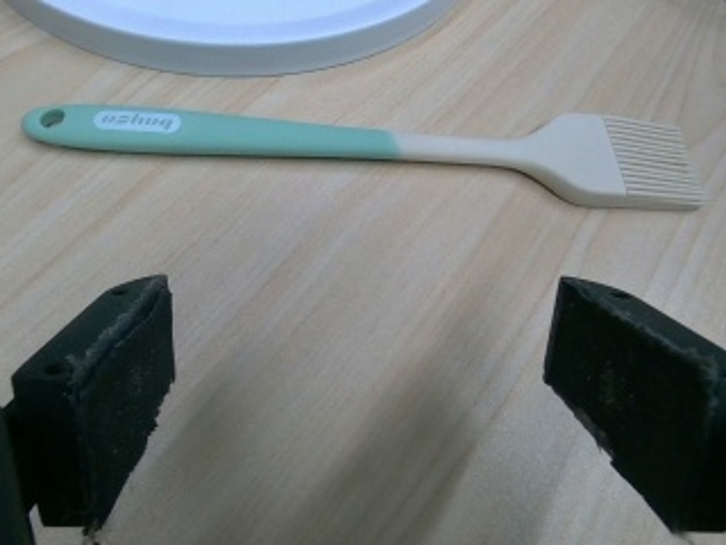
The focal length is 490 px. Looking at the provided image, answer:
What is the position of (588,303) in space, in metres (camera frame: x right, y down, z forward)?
(0.038, 0.005, 0.086)

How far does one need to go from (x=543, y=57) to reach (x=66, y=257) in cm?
17.2

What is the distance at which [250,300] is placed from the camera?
12.5 cm

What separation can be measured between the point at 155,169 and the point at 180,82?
0.04 metres

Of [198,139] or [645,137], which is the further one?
[645,137]

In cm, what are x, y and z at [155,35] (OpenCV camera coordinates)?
(-6.4, -7.3, 14.6)

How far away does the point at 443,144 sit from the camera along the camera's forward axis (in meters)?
0.15

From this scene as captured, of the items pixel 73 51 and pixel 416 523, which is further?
pixel 73 51

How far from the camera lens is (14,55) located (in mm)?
149

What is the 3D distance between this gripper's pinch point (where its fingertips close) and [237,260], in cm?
3.8

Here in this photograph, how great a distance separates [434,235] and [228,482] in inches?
3.32

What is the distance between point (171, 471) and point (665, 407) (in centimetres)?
9.4

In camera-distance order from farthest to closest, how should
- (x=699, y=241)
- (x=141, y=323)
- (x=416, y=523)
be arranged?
(x=699, y=241)
(x=416, y=523)
(x=141, y=323)

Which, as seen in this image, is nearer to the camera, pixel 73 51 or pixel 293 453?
pixel 293 453

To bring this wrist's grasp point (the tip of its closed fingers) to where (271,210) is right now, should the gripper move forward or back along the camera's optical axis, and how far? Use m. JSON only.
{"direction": "forward", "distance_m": 0.024}

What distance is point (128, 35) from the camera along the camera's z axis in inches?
5.74

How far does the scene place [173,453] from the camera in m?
0.11

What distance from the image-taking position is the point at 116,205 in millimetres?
131

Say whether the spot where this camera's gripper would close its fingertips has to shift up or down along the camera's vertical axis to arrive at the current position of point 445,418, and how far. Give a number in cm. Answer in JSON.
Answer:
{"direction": "down", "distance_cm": 2.8}

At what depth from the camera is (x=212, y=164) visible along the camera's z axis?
0.465 feet

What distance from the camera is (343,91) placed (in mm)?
162

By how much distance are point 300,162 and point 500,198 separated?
0.200 feet

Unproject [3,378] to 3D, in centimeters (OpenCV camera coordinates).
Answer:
(-8.4, 2.5, 10.7)

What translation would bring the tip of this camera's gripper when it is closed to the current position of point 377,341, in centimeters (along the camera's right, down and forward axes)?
(0.4, 1.0, 1.2)

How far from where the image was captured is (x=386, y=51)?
17.4 centimetres

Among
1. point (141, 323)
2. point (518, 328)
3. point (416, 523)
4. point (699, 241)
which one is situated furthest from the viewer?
point (699, 241)

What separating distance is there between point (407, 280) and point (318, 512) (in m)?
0.06
